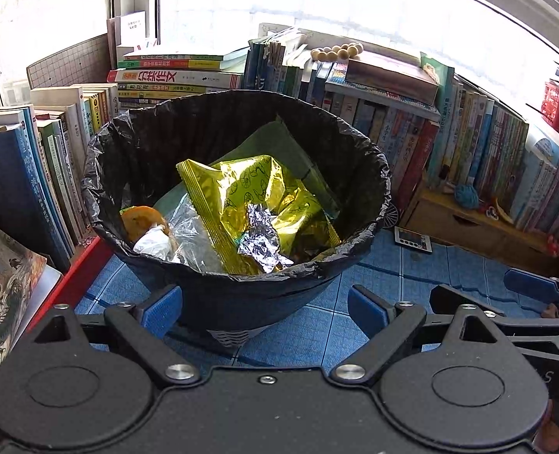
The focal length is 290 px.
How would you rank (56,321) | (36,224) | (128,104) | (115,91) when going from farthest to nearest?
1. (128,104)
2. (115,91)
3. (36,224)
4. (56,321)

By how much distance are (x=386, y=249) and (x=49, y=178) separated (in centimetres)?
58.8

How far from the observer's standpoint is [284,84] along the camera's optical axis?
0.45m

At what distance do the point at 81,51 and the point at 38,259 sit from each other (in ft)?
1.65

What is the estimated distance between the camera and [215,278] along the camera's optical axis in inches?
6.22

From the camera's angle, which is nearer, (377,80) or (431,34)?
(377,80)

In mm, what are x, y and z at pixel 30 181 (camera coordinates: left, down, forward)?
(330, -57, 276)

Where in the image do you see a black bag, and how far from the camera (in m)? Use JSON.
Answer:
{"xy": [230, 136], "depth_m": 0.367}

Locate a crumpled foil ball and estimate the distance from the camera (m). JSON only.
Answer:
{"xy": [261, 237], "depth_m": 0.252}

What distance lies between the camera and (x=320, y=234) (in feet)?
1.00

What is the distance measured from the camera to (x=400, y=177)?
513 mm

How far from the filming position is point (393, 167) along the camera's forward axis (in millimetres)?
511

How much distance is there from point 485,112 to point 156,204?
58.8cm

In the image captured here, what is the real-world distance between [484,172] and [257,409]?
639 mm

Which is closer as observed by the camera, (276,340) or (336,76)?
(276,340)

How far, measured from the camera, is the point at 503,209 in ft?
1.70

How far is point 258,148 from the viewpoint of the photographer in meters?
0.36

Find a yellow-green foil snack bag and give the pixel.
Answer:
[253,198]

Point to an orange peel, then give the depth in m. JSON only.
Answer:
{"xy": [143, 220], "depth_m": 0.255}

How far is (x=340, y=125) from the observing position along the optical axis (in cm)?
30.6

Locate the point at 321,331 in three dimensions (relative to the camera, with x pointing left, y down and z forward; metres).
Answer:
(-0.060, 0.148, 0.390)
